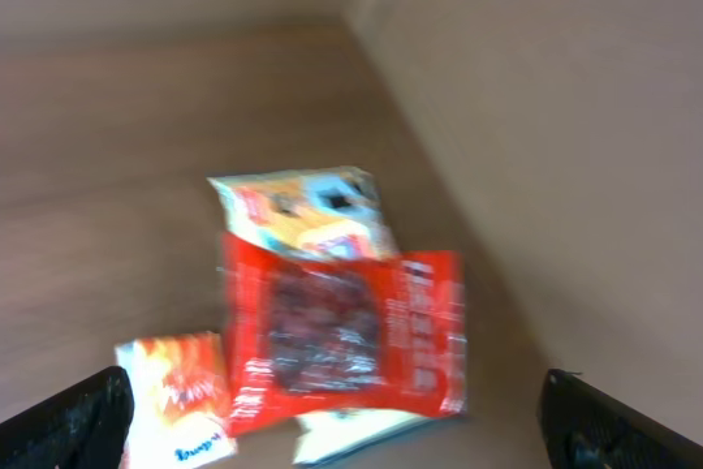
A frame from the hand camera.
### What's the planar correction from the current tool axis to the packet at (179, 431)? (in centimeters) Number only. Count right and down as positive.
(-9.6, 14.5)

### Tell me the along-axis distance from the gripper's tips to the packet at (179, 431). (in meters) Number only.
0.110

